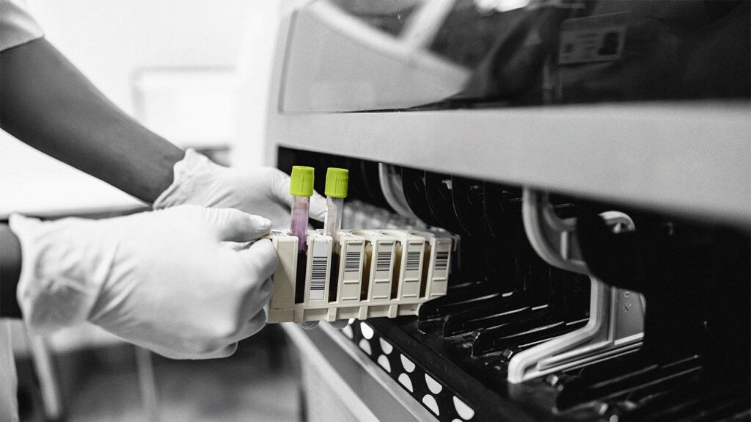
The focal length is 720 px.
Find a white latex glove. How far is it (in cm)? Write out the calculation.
Position in the image: (150, 278)
Opposite edges: (22, 268), (272, 287)
Size in pixels = √((272 - 22)² + (287 - 268)²) = 251 px
Actual size ≈ 17.2 cm
Depth = focal length · actual size / size in pixels = 720 · 17.2 / 251 = 49.3 cm
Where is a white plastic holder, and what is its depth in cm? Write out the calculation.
Position in the image: (603, 300)
Opposite edges: (545, 194), (589, 362)
Size in pixels = √((589 - 545)² + (362 - 194)²) = 174 px
Actual size ≈ 12.0 cm
Depth = focal length · actual size / size in pixels = 720 · 12.0 / 174 = 49.7 cm
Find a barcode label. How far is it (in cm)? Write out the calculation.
Position in the image: (318, 271)
Opposite edges: (316, 299), (320, 241)
Size in pixels = √((320 - 316)² + (299 - 241)²) = 58 px
Actual size ≈ 4.2 cm
Depth = focal length · actual size / size in pixels = 720 · 4.2 / 58 = 52.1 cm
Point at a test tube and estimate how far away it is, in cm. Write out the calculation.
Position in the image: (301, 222)
Opposite edges: (300, 302), (301, 166)
Size in pixels = √((301 - 300)² + (302 - 166)²) = 136 px
Actual size ≈ 10.2 cm
Depth = focal length · actual size / size in pixels = 720 · 10.2 / 136 = 54.0 cm
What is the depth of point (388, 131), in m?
0.538
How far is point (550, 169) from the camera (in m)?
0.390
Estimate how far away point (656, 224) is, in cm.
44.4
